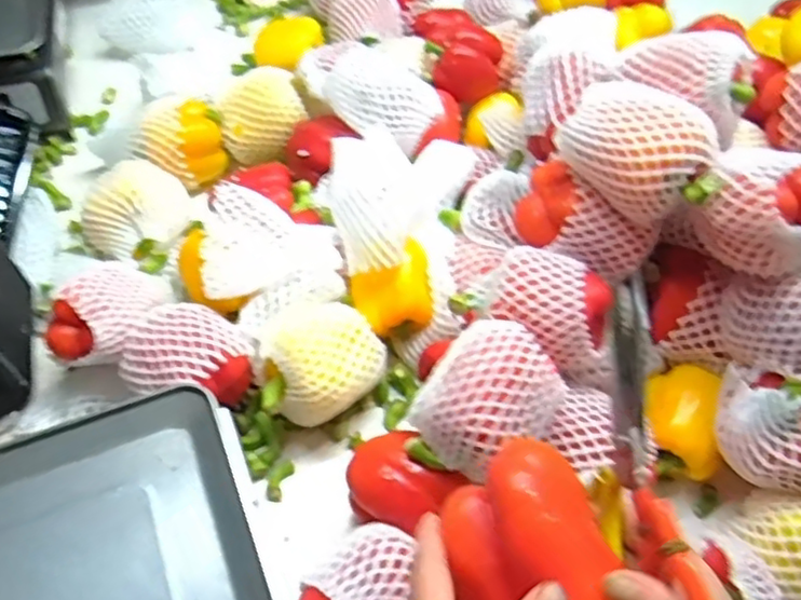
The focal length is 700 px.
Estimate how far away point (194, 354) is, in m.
0.557
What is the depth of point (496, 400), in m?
0.480
